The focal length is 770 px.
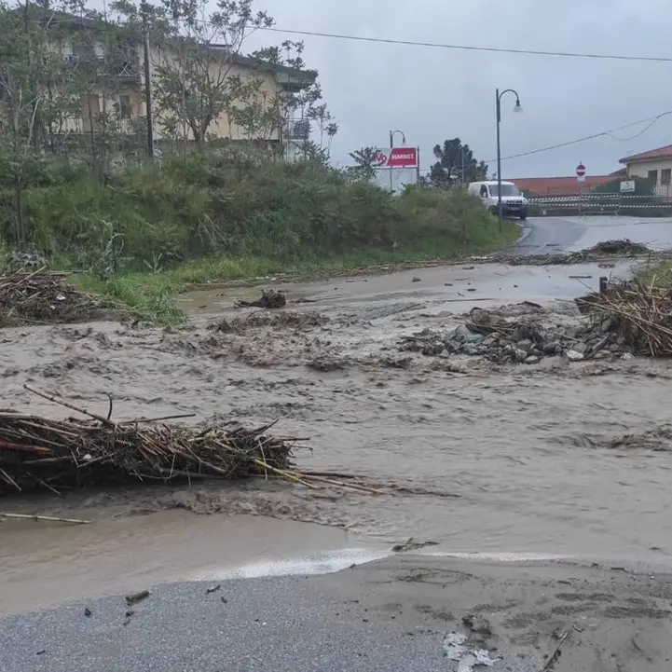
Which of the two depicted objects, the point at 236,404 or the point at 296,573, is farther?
the point at 236,404

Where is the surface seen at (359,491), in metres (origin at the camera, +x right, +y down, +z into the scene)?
(0.16, 1.09, 5.39)

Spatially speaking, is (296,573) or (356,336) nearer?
(296,573)

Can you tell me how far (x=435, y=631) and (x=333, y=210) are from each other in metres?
23.7

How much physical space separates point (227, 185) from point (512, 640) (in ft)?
78.3

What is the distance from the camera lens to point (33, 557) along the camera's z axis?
443cm

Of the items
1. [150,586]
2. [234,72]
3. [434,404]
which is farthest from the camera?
[234,72]

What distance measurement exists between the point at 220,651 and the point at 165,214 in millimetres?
22044

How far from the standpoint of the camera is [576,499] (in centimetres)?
536

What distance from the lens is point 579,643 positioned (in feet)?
10.9

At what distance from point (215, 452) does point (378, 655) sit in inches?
90.6

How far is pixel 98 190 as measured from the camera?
23688 mm

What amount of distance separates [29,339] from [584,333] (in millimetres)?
7432

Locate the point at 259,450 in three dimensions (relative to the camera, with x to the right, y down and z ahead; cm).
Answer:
(-53, 79, 532)

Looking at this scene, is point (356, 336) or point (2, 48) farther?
point (2, 48)

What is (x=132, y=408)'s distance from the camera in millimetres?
7523

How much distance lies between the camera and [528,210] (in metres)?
45.2

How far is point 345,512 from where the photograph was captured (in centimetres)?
507

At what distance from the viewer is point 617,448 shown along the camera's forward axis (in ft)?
21.3

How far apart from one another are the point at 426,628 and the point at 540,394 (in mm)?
5119

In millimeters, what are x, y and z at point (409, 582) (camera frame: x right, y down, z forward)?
(376, 1261, 3939)

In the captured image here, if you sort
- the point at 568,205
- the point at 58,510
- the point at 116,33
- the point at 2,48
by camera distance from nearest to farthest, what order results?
1. the point at 58,510
2. the point at 2,48
3. the point at 116,33
4. the point at 568,205

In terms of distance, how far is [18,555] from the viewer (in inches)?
176
